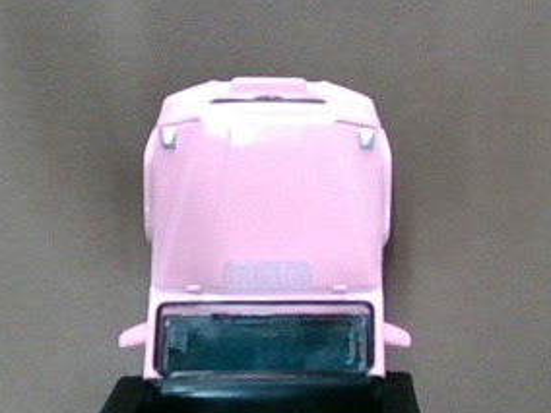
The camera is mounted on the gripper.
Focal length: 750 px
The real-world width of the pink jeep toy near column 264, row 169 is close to 4.8 cm.
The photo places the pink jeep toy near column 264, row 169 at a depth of 14.5 cm.
